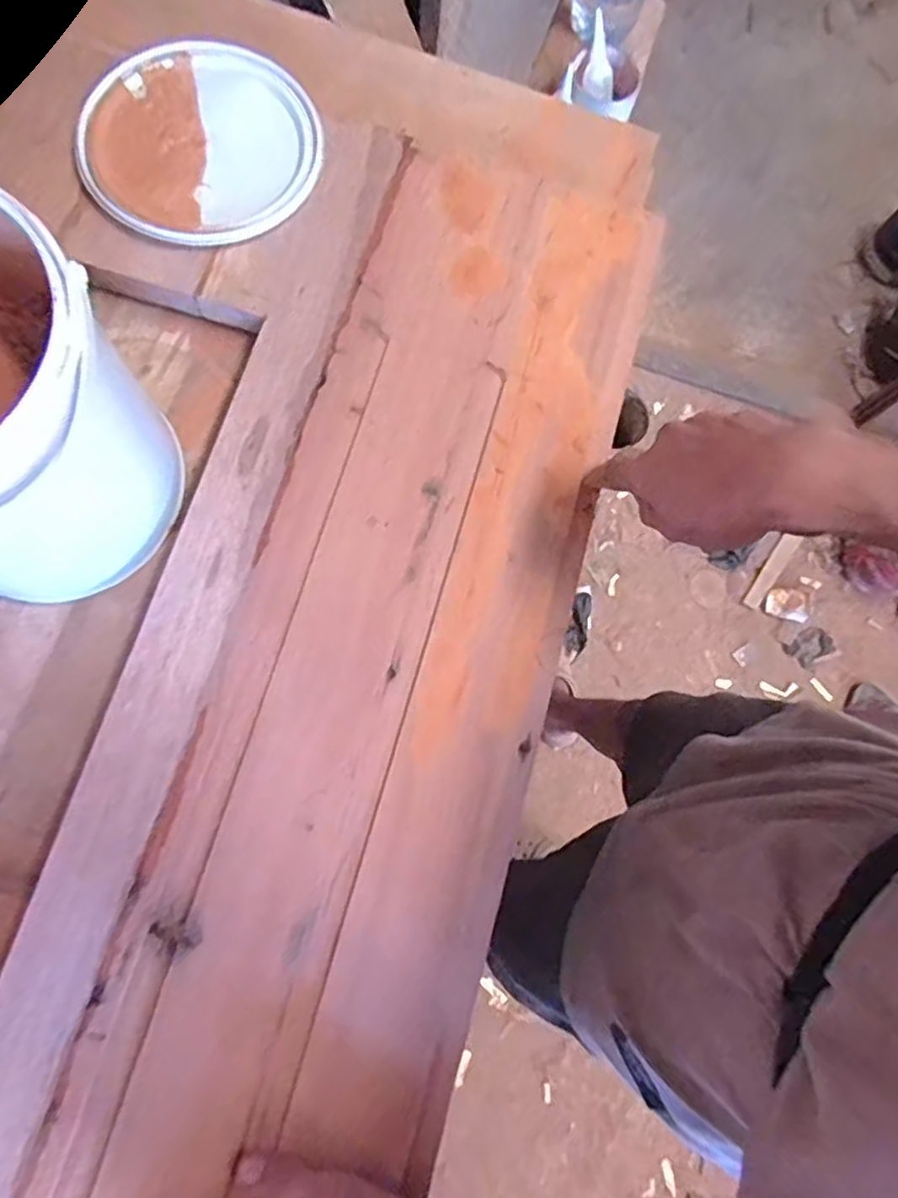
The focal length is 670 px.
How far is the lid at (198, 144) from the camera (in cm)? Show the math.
Endpoints: (73, 144), (324, 144)
True size ≈ 19.1 cm
Apparent size = 324 - 73 = 251 px
Depth = focal length * true size / apparent size = 670 * 19.1 / 251 = 51.0 cm
